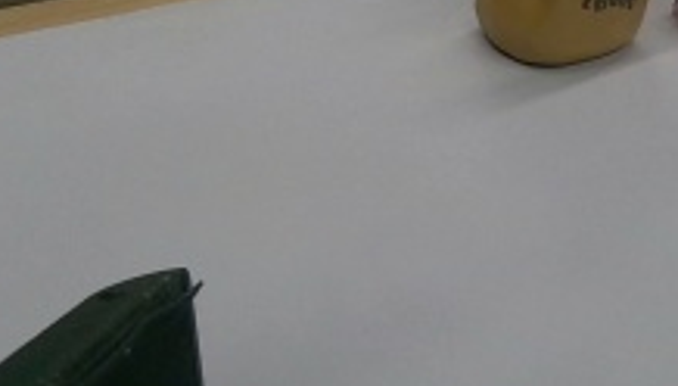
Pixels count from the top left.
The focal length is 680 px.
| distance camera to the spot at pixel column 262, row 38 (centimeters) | 36 |
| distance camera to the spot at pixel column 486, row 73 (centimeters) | 32 |
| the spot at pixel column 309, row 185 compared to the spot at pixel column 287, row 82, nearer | spot at pixel column 309, row 185 |
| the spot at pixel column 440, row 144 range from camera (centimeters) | 28 |
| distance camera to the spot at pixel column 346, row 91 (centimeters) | 31 |
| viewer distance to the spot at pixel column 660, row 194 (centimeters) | 24 |
